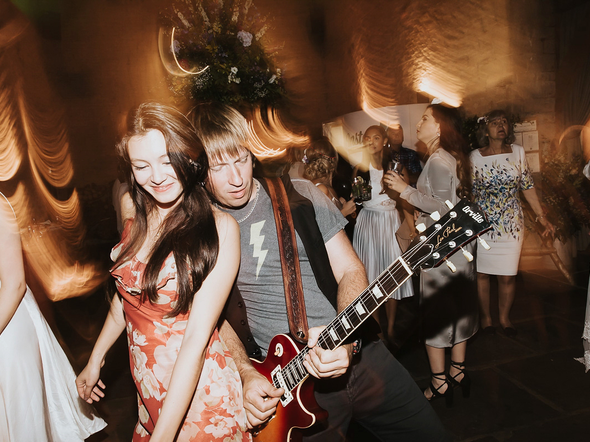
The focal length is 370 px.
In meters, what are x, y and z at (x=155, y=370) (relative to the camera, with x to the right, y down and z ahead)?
(-0.49, 0.52, 1.29)

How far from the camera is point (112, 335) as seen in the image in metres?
1.53

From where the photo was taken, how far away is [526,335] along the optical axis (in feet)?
12.6

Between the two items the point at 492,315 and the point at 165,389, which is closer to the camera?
the point at 165,389

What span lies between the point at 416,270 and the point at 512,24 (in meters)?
6.78

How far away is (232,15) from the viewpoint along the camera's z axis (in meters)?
2.99

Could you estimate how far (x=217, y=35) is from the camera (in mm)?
2895

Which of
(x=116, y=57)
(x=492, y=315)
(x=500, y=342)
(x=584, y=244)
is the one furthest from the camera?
(x=116, y=57)

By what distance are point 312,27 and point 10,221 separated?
10.1m

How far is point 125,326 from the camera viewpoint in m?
1.56

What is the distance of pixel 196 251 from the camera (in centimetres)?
123

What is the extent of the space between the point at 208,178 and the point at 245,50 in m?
1.89

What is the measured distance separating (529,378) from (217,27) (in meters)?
3.79

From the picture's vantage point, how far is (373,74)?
27.1ft

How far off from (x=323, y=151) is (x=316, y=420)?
304cm

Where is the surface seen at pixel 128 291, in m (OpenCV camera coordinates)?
(-0.58, 0.25, 1.28)

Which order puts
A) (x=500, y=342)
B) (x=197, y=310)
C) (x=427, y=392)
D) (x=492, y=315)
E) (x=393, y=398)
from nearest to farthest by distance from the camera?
(x=197, y=310)
(x=393, y=398)
(x=427, y=392)
(x=500, y=342)
(x=492, y=315)

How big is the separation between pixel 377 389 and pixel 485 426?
1.61m

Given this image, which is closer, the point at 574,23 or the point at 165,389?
the point at 165,389

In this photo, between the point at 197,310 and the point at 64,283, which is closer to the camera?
the point at 197,310

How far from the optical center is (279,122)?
8.74m

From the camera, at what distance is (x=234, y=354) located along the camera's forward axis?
156 centimetres

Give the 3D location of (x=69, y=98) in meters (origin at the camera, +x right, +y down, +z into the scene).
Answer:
(-5.01, -2.74, 8.16)
